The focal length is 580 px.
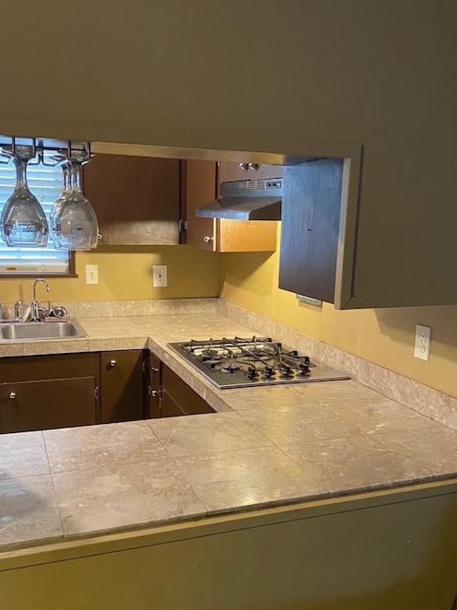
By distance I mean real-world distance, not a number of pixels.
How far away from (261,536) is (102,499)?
378 mm

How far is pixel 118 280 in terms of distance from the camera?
3.50 m

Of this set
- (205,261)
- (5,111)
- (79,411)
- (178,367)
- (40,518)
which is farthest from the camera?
(205,261)

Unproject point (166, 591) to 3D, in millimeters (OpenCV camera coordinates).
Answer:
(-141, 649, 1285)

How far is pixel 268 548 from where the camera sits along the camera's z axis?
1.36 m

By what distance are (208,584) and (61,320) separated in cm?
224

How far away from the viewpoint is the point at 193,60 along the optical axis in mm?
1152

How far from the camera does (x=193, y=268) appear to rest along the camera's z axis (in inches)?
145

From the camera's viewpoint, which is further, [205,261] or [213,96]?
[205,261]

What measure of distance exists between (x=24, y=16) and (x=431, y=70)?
0.88m

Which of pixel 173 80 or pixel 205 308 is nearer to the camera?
pixel 173 80

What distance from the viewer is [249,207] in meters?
2.28

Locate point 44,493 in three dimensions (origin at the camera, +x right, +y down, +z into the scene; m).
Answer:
(-0.43, 0.44, 1.32)

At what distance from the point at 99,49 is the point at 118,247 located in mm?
2433

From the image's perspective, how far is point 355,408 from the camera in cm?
198

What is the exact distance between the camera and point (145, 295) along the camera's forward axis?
11.7ft

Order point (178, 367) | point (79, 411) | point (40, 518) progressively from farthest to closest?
point (79, 411) → point (178, 367) → point (40, 518)

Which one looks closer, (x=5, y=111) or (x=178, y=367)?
(x=5, y=111)

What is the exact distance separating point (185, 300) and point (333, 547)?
2.41 metres

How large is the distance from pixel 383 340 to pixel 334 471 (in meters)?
0.79

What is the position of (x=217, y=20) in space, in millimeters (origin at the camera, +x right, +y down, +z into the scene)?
(-21, -553, 1160)

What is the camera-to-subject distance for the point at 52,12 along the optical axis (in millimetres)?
1048

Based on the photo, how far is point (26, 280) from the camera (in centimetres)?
328
